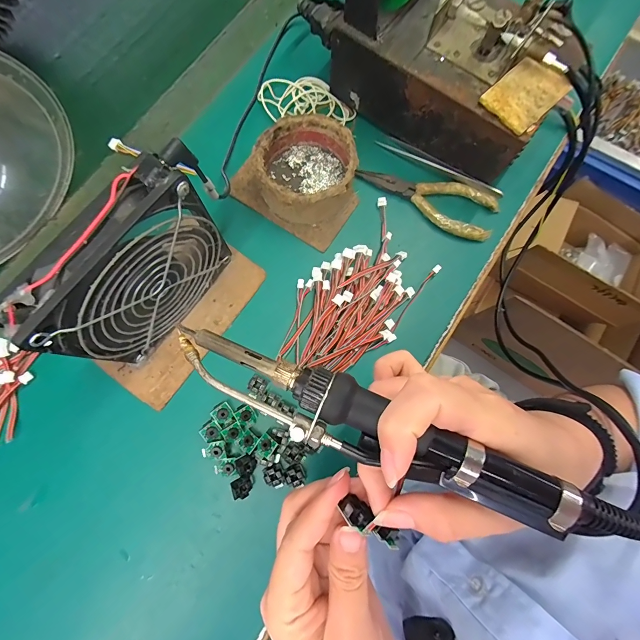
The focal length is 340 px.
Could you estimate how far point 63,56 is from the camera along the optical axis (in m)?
0.340

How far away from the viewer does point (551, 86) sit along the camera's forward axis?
24.9 cm

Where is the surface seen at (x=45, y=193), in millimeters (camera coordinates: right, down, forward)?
(-234, -108, 286)

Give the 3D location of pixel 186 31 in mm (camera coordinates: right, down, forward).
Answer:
(-137, -296, 344)

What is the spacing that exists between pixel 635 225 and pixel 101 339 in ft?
3.337

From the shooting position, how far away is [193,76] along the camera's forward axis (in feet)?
1.089

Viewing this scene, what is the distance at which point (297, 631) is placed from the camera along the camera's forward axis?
6.06 inches

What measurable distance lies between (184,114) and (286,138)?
10.8cm

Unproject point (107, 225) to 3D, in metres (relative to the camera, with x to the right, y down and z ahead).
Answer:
(-0.108, -0.048, 0.171)

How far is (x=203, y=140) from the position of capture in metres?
0.322

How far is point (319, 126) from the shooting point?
0.941 ft

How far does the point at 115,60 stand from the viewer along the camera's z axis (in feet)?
1.114

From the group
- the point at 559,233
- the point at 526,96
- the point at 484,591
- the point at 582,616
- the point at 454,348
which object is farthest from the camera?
the point at 454,348

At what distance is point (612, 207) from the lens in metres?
0.741

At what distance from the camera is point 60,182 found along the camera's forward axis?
287 millimetres

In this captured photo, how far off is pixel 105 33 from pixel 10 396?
366 mm

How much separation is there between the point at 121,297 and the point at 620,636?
318 millimetres

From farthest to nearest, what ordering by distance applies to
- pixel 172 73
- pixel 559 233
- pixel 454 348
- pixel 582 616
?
pixel 454 348
pixel 559 233
pixel 172 73
pixel 582 616

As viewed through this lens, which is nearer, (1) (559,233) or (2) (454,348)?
(1) (559,233)

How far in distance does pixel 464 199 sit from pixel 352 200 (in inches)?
4.16

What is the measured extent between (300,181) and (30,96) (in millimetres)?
195

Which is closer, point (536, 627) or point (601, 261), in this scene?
point (536, 627)

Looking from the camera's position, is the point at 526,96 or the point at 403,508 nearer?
the point at 403,508
